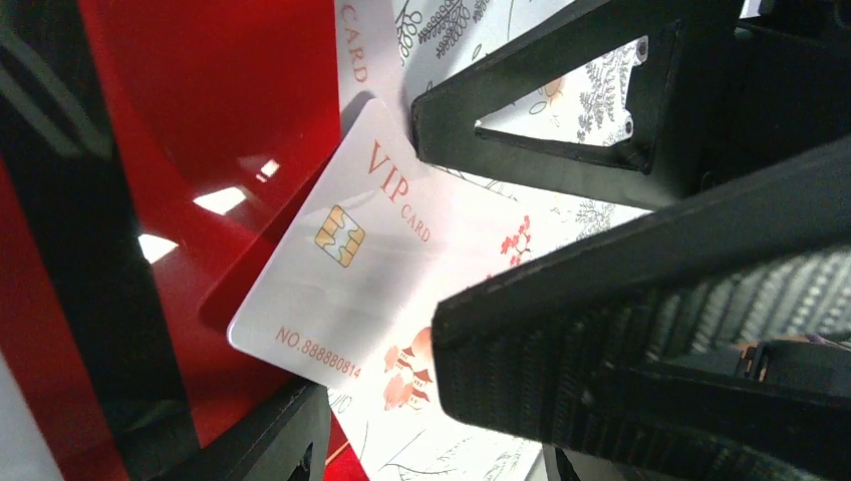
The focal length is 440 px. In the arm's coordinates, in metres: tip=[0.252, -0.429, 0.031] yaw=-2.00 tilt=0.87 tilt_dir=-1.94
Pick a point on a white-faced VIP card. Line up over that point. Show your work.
White-faced VIP card: at (370, 261)
Where the gripper would land: (368, 356)
Gap right in the picture ≈ 0.003 m
Gap up in the picture ≈ 0.025 m
Picture right, in the arm's axes = (cos(yaw), sin(yaw)) = (cos(-2.00), sin(-2.00)) = (-0.416, -0.909)
Picture up, in the arm's axes = (-sin(yaw), cos(yaw)) = (0.909, -0.416)
Move = gap right · picture right + gap up · picture up = 0.003 · (-0.416, -0.909) + 0.025 · (0.909, -0.416) = (0.021, -0.013) m
Target = tip + move = (0.252, -0.429) + (0.021, -0.013) = (0.273, -0.442) m
Distance to move = √(0.021² + (-0.013)²) = 0.025 m
Lined up before moving (within 0.02 m)? 0.025 ≥ 0.02, so no
